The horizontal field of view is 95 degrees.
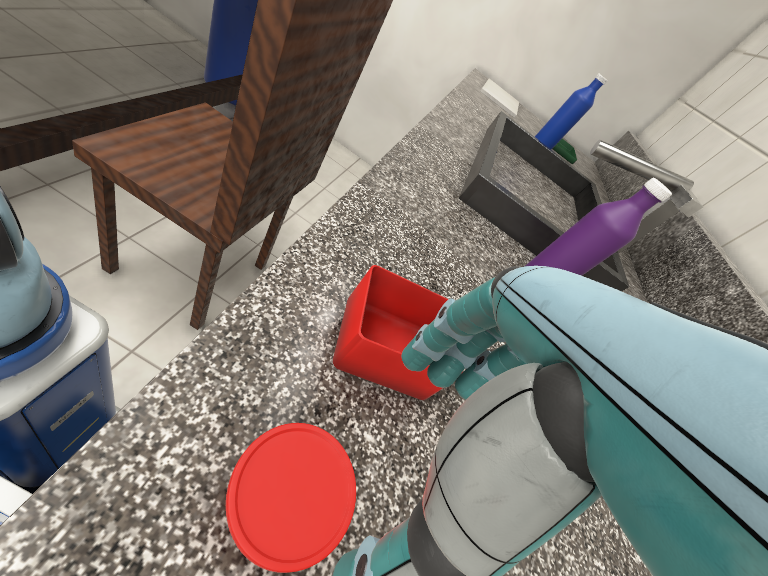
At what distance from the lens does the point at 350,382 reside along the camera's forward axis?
0.43 m

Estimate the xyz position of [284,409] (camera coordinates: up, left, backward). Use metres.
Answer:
(-0.129, 0.106, -0.372)

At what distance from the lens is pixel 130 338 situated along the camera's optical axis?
1.16 m

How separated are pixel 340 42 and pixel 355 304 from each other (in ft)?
2.12

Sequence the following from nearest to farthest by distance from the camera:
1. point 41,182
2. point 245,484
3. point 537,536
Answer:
point 537,536, point 245,484, point 41,182

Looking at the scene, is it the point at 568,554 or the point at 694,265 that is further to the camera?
the point at 694,265

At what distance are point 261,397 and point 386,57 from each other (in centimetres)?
237.9

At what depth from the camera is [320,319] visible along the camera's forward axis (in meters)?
0.46

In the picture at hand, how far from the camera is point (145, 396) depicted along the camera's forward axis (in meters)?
0.32

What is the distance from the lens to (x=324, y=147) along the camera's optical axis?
113.6cm

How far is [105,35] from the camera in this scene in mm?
2023

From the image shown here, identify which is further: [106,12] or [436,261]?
[106,12]

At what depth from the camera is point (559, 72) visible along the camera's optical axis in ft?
6.36

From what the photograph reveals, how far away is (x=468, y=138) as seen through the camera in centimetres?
121.6

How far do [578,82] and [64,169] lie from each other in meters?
2.51

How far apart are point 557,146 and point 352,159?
4.529 ft

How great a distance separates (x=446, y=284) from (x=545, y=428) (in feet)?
1.89

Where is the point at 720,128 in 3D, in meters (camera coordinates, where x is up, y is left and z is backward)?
(0.643, -1.357, -1.410)

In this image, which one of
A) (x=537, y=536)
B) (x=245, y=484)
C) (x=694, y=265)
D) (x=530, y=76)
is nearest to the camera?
(x=537, y=536)

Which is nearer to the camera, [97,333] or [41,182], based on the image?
[97,333]

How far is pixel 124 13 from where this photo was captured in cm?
224.3

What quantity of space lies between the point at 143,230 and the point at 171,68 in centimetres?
136.8

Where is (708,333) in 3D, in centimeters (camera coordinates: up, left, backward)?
(-0.9, -6.3, -6.8)
